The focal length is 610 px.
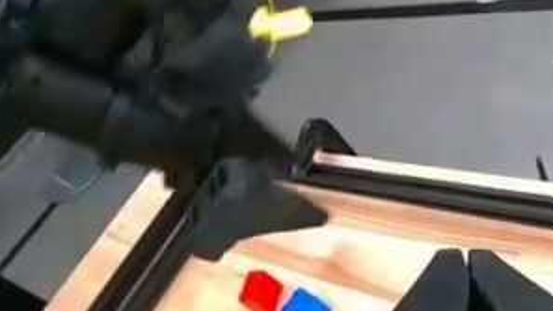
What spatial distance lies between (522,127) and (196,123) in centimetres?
153.5

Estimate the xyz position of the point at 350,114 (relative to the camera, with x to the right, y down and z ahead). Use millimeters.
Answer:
(277, -151, 2239)

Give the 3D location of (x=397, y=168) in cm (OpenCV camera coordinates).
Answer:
(12.0, 1.3, 59.2)

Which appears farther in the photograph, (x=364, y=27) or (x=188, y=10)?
(x=364, y=27)

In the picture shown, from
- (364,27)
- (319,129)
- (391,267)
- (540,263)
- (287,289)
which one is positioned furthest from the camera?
(364,27)

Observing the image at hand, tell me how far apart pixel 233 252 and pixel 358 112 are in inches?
63.14

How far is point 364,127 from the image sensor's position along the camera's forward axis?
2.145 metres

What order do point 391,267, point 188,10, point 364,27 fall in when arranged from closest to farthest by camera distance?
point 188,10, point 391,267, point 364,27

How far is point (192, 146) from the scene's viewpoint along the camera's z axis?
15.26 inches

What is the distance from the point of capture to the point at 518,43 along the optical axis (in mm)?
1955

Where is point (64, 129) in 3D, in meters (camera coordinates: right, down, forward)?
(-0.114, -0.014, 0.371)

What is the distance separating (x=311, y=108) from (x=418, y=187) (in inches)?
73.14

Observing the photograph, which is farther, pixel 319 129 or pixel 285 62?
pixel 285 62

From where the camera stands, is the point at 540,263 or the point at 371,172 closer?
the point at 540,263

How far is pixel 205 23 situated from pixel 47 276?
242.3 cm

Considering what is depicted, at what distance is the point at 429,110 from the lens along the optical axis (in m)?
1.997

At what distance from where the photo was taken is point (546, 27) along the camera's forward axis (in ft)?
6.333

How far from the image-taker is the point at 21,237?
2.940m

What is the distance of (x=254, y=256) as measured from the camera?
25.59 inches

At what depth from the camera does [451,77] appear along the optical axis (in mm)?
2045

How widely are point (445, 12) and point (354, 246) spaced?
77.46 inches

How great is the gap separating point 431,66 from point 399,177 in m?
1.671

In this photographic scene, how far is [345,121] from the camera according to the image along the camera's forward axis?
222.0 cm
